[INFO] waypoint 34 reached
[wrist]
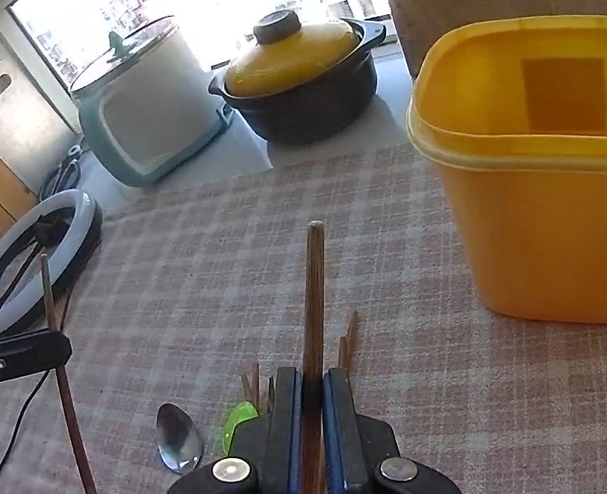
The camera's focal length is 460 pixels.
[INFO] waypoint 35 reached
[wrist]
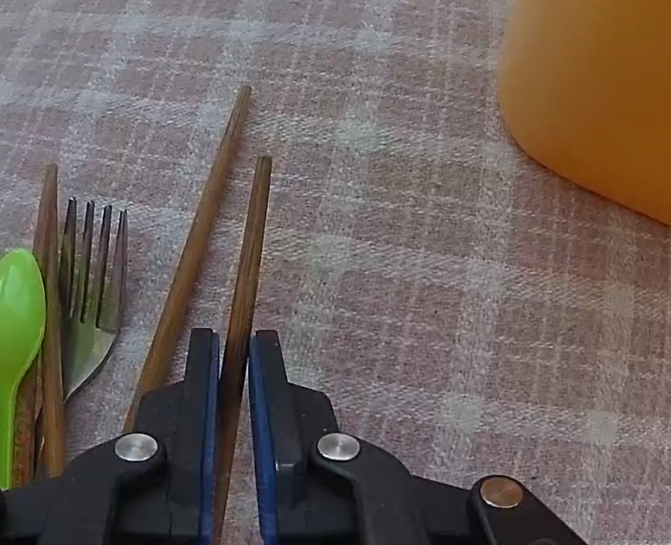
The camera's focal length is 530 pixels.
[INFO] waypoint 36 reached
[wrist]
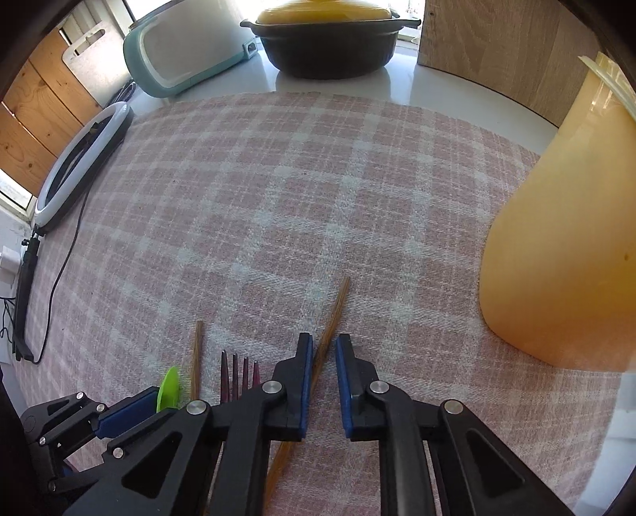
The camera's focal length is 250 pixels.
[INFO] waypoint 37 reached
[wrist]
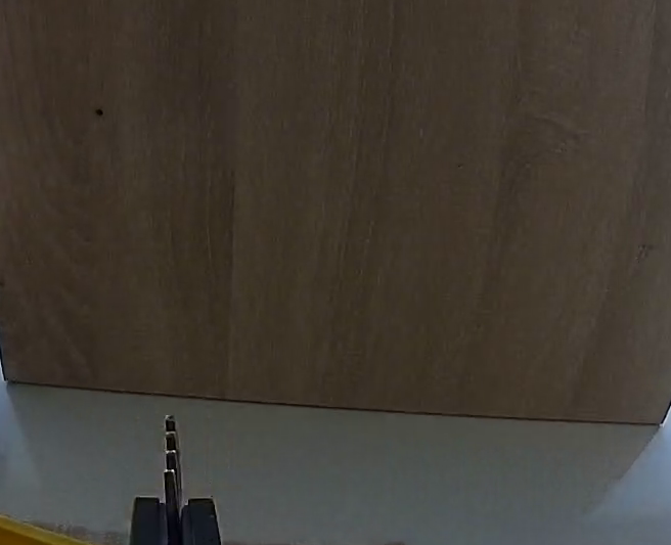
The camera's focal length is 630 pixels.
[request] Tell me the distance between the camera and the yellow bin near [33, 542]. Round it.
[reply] Approximately 7 inches
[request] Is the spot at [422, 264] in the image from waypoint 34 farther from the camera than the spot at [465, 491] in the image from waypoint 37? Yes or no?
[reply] No
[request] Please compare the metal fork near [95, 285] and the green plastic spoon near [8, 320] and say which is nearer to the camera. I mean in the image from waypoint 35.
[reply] The green plastic spoon
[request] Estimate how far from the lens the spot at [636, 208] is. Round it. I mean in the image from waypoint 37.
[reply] Approximately 16 inches
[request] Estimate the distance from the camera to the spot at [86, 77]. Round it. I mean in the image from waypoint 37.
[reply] Approximately 14 inches
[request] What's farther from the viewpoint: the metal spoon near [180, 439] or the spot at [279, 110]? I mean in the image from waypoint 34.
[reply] The spot at [279, 110]
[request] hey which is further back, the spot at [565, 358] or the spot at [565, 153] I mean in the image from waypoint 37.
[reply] The spot at [565, 358]
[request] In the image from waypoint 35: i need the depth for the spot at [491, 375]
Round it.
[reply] Approximately 6 inches
